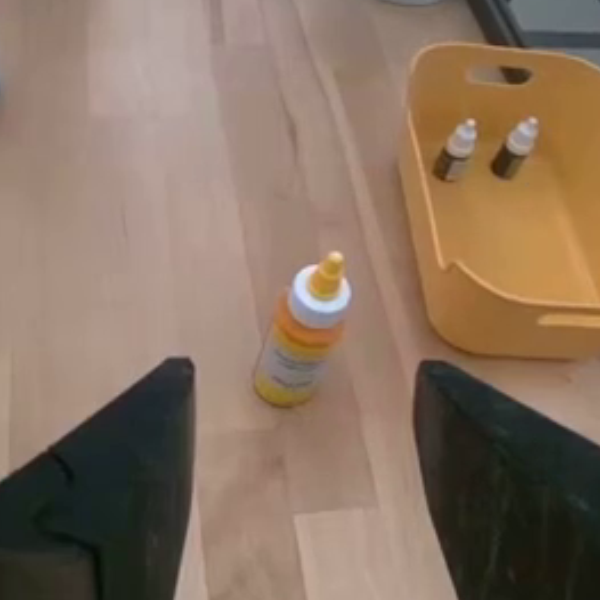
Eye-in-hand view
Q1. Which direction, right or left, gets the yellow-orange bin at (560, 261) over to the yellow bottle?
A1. left

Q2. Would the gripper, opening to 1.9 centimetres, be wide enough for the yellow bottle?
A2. no

